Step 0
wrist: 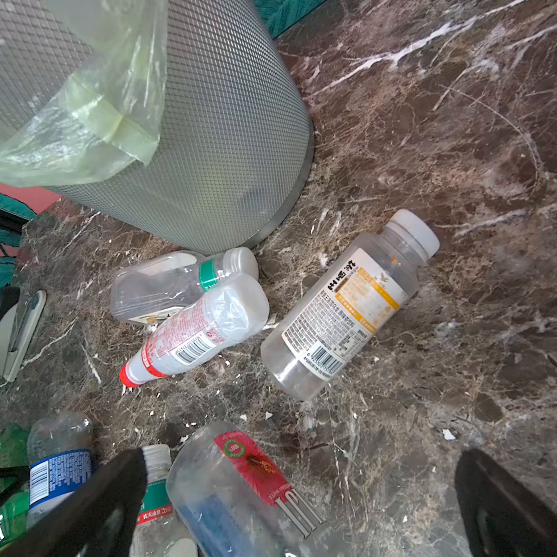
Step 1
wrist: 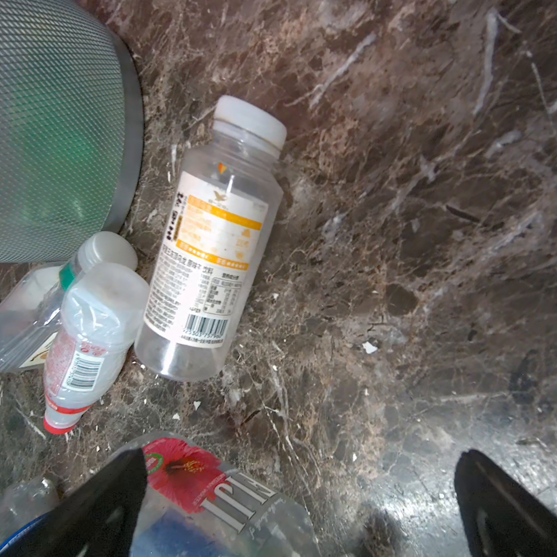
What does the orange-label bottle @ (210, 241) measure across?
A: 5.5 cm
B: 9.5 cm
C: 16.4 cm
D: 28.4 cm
A
